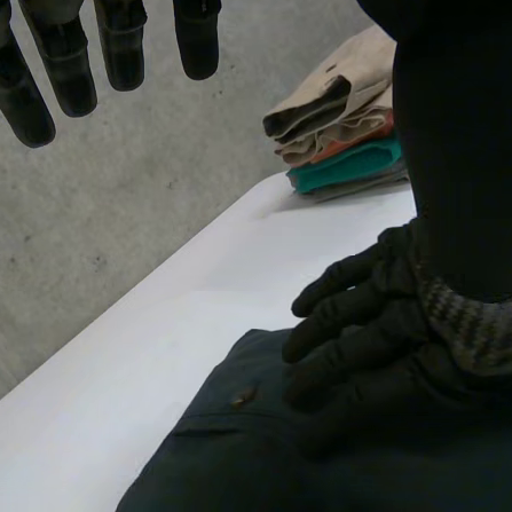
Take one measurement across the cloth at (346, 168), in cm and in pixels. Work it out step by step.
Actual size ≈ 4.0 cm
Edge pixels: (341, 152), (350, 179)
Size in pixels = sqrt((350 - 341)^2 + (179 - 152)^2) = 28 px
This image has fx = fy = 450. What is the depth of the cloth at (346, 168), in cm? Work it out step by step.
Distance from the camera = focal length * actual size / size in pixels = 450 * 4.0 / 28 = 64.3 cm
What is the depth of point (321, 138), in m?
0.596
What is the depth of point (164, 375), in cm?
46.4
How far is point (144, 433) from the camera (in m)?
0.394
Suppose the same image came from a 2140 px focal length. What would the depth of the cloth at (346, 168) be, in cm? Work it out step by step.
Distance from the camera = focal length * actual size / size in pixels = 2140 * 4.0 / 28 = 305.7 cm
